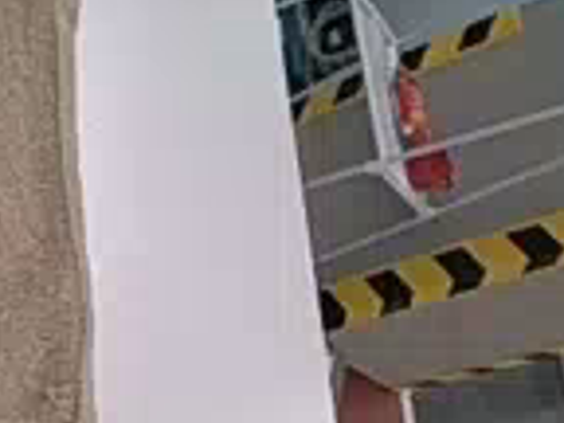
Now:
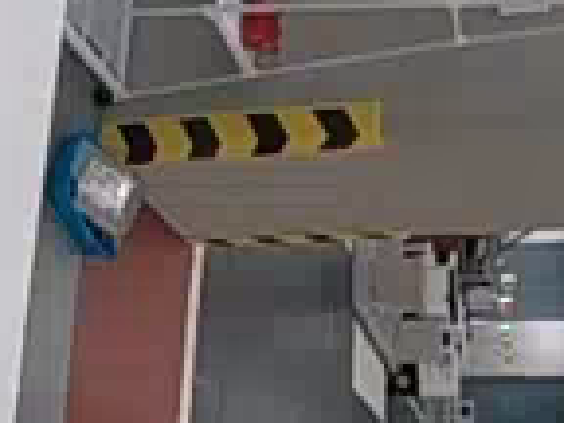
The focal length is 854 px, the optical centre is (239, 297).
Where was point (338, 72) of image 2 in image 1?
[524, 189]
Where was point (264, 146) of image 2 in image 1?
[461, 284]
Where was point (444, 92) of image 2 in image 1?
out of view
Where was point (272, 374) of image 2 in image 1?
out of view
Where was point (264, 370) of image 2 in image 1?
out of view
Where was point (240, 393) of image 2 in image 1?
out of view
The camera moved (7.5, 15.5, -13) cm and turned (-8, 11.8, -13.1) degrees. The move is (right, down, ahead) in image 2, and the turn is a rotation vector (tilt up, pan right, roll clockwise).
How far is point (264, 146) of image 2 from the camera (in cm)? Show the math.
In image 1: (461, 284)
Lens distortion: small
With the camera's turn undone = (461, 284) rotated by (8, -11.8, 13.1) degrees = (293, 197)
Shift in y = 197 - 146 = 51 px
Pixels from centre = 197 - 297 = -100 px
Depth = (focal length * move down - pixels from centre * move ahead) / shift = (854 * 15.5 - (-100) * (-13)) / 51 = (13237 - 1300) / 51 = 11937 / 51 = 234.1 cm
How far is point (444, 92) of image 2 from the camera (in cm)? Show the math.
In image 1: out of view, so can't triangulate
Depth by eye ≈ 217.3 cm
